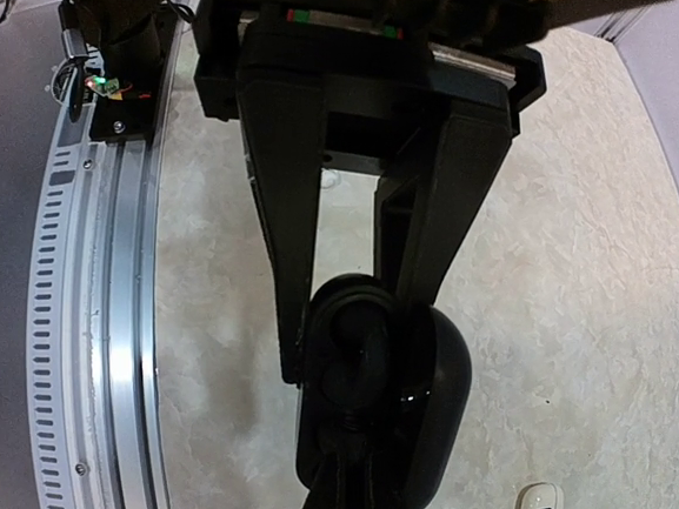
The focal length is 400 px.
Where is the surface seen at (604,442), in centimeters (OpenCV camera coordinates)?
(28.4, 20.2, 33.3)

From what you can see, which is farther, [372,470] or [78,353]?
[78,353]

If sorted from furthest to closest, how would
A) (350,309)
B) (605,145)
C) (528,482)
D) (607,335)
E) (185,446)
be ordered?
(605,145) > (607,335) > (528,482) > (185,446) > (350,309)

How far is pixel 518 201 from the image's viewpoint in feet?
1.299

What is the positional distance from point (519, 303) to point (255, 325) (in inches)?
9.71

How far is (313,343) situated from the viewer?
96 millimetres

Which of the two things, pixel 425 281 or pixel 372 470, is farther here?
pixel 425 281

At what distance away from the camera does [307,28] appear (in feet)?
0.286

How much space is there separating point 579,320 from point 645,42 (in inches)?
21.89

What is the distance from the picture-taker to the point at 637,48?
525mm

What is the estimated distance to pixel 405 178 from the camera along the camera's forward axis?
117 millimetres

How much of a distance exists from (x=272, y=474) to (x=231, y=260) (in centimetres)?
18.0

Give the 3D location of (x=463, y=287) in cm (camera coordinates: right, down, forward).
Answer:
(11.3, 3.0, 35.7)

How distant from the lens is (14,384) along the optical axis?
26.2cm

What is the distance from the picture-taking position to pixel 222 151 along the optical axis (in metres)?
0.357

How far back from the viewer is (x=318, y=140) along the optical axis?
9.1cm

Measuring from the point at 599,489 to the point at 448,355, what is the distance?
41.5 centimetres

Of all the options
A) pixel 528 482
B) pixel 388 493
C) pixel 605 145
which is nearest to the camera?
pixel 388 493

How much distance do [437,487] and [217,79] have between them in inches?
4.90

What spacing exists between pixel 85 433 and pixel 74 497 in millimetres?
62

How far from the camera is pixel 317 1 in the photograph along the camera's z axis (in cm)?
8.8

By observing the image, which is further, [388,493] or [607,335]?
[607,335]

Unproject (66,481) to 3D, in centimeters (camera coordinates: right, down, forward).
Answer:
(-23.3, 19.0, 24.8)
